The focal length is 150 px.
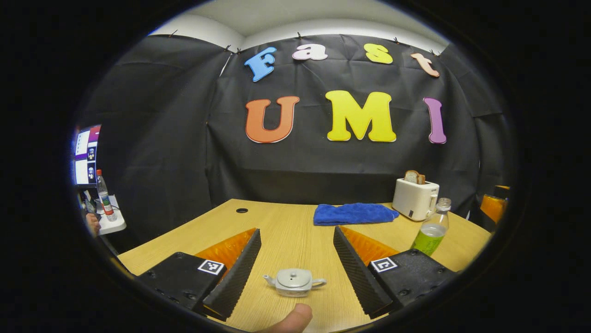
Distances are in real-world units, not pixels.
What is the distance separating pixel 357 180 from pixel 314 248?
410 millimetres

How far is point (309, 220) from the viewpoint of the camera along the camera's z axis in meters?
0.513

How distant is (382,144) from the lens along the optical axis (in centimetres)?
59.4

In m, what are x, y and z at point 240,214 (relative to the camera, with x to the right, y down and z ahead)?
(-0.222, 0.206, 0.550)

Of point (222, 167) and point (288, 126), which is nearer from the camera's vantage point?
point (288, 126)

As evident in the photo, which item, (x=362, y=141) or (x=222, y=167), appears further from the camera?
(x=222, y=167)

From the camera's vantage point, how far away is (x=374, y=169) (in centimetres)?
60.2

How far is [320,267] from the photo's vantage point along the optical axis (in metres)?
0.255

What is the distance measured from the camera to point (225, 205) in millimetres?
643

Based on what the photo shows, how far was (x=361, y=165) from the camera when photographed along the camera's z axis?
615 millimetres

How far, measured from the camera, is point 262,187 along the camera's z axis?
0.730m

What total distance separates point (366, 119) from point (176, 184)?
3.478ft

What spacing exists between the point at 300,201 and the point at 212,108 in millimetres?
854

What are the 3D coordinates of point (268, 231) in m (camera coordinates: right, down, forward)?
(-0.081, 0.222, 0.425)

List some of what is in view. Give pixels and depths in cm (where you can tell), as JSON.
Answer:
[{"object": "wooden table", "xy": [286, 231], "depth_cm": 43.4}, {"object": "bottle", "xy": [103, 196]}, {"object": "small white teapot", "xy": [294, 282]}, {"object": "white toaster", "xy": [415, 199], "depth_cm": 39.0}, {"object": "folded blue cloth", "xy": [353, 214], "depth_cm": 49.8}]

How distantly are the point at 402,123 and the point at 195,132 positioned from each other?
1.149 meters

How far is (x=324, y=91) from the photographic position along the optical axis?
2.137 ft

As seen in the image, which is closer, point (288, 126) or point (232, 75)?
point (288, 126)
